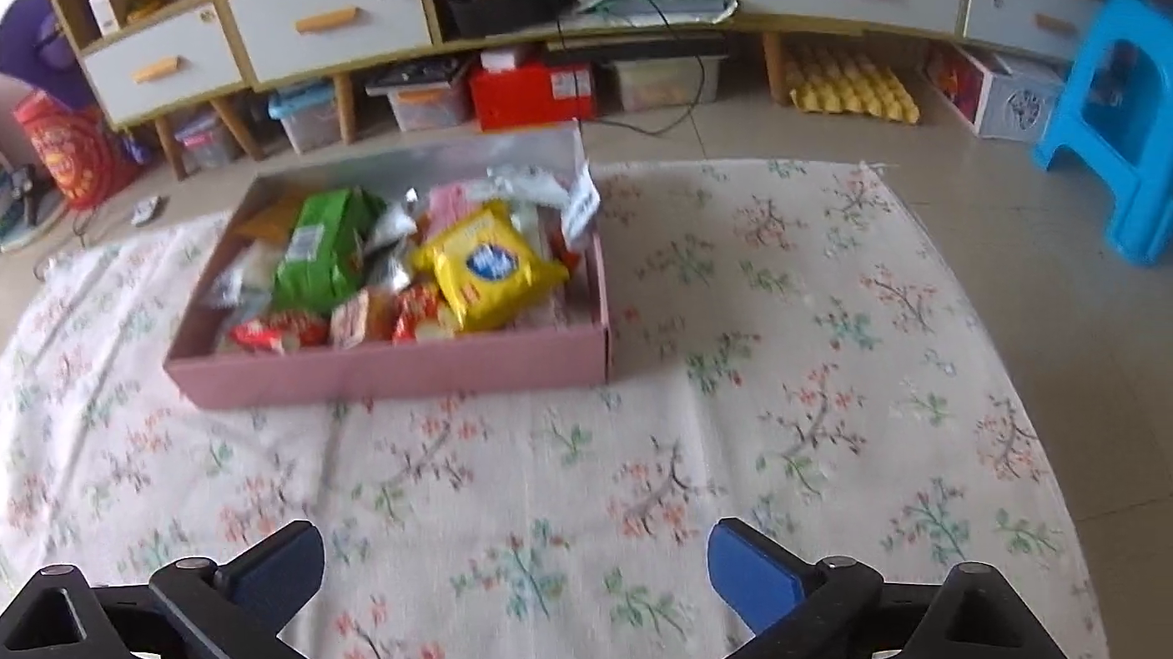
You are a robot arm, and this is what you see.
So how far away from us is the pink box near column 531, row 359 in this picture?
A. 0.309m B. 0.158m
A
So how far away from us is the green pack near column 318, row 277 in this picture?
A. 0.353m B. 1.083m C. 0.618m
A
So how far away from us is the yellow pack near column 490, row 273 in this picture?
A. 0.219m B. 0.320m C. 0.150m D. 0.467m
B
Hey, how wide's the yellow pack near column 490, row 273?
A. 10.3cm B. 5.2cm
B
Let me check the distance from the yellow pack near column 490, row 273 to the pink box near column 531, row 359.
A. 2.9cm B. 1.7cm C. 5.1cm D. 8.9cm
C
